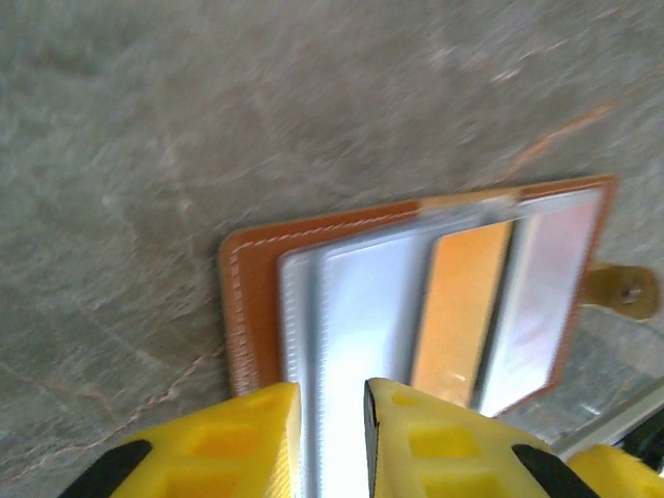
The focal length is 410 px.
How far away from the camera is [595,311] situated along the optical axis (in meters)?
0.209

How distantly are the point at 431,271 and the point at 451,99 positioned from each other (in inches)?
1.93

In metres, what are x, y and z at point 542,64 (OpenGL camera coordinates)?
(0.067, 0.058, -0.126)

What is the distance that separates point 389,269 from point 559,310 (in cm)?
11.4

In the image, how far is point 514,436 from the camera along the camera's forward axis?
0.211ft

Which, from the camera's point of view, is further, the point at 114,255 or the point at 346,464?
the point at 346,464

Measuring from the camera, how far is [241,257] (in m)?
0.091

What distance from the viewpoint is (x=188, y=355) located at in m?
0.098

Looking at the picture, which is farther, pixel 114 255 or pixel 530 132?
pixel 530 132

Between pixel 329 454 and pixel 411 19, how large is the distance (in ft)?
0.408

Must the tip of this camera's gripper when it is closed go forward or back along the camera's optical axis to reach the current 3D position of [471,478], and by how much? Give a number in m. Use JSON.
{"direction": "back", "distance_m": 0.036}

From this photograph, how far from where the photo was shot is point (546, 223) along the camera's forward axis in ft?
0.493

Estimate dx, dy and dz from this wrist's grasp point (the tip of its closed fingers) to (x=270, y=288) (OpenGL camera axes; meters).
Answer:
(-0.015, 0.025, -0.004)

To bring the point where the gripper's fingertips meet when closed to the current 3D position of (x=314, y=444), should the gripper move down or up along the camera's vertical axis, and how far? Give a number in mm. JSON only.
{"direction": "down", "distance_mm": 23}

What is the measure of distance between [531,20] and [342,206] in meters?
0.079

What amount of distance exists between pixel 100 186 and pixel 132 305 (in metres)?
0.026

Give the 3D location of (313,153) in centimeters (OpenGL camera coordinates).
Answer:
(-0.3, 2.3, -9.6)

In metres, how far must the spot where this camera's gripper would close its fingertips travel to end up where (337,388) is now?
0.025

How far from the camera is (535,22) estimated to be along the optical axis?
0.388 feet

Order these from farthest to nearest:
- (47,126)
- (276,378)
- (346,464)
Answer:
(346,464) → (276,378) → (47,126)

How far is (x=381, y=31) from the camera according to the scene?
94 millimetres

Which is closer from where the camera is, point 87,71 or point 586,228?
point 87,71

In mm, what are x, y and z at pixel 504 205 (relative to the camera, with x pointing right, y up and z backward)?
(59, 15, -134)

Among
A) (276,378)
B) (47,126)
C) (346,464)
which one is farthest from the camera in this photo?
(346,464)

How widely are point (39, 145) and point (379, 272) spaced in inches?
3.12

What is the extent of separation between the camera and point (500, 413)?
18.2 centimetres

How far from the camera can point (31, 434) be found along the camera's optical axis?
0.279 ft
